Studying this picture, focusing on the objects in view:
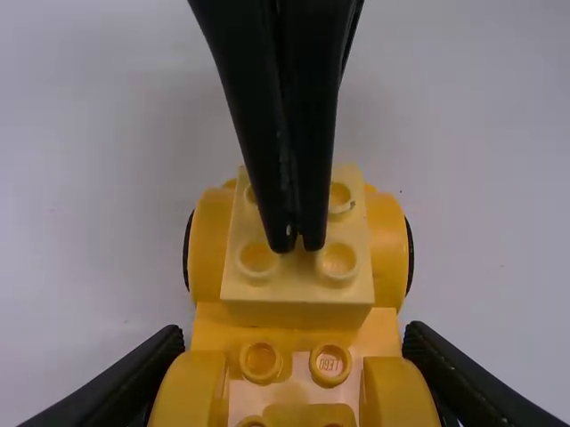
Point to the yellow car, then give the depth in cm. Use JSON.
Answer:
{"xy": [211, 245], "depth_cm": 8.7}

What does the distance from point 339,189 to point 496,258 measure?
74 mm

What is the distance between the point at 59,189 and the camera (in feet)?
0.429

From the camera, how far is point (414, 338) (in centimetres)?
8.6

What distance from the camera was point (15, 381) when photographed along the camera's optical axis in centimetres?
9.6

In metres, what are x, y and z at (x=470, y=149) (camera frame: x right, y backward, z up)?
(0.076, -0.148, 0.029)

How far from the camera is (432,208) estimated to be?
0.131 meters

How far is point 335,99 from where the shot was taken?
54mm

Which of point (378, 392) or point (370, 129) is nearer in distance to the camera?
point (378, 392)

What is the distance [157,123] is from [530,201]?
157 millimetres

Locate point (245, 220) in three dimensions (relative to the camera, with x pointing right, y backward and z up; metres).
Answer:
(-0.011, -0.079, -0.001)

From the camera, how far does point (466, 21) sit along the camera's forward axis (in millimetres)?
206

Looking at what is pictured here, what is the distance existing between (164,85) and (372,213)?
128mm

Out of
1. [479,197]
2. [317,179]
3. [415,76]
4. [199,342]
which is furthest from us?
[415,76]

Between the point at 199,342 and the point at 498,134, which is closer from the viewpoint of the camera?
the point at 199,342

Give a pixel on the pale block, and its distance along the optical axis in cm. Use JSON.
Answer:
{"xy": [299, 288], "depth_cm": 7.2}

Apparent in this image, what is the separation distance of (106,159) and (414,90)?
0.470 feet

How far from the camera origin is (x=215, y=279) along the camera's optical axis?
0.285ft

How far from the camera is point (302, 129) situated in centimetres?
5.4
